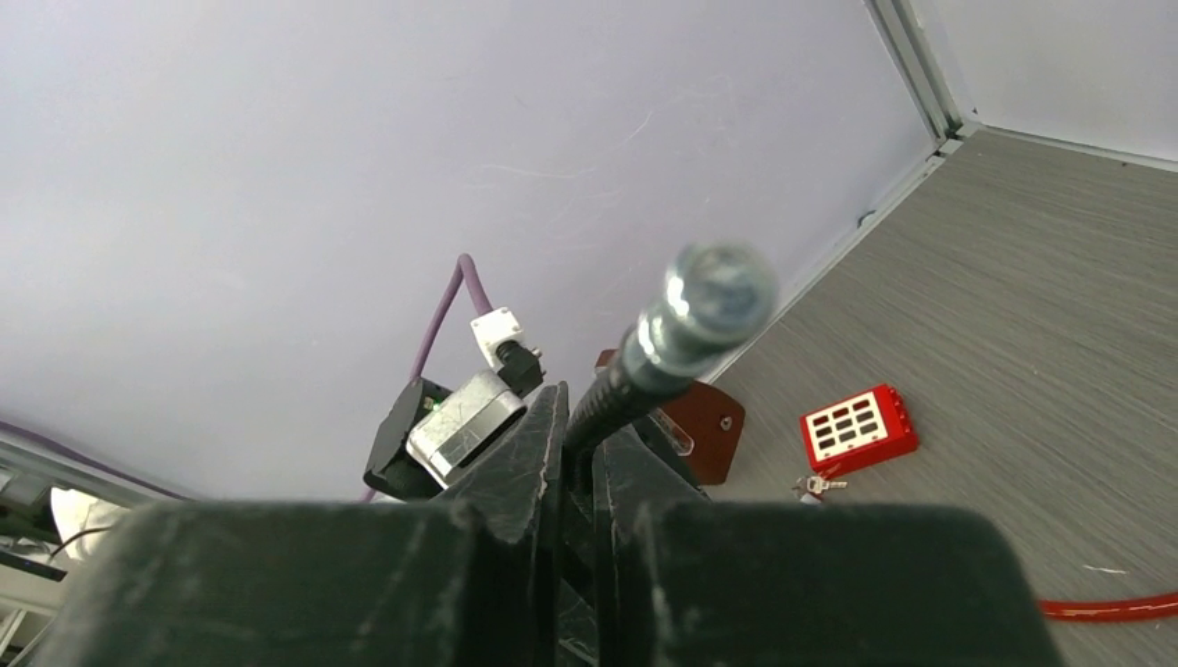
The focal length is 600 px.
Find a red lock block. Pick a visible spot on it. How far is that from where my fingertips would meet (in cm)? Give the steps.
Where the fingertips would meet: pixel (579, 403), depth ≈ 14.9 cm
Red lock block: pixel (856, 434), depth ≈ 59.3 cm
Ahead = object depth - fingertip depth = 59.3 - 14.9 = 44.4 cm
Right of the fingertips ≈ 26.5 cm
Down from the fingertips ≈ 8.1 cm
Distance = sqrt(ahead^2 + right^2 + down^2) = sqrt(44.4^2 + 26.5^2 + 8.1^2) = 52.3 cm
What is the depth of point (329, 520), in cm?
3.4
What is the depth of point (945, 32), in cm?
68.2
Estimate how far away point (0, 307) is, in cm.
59.5
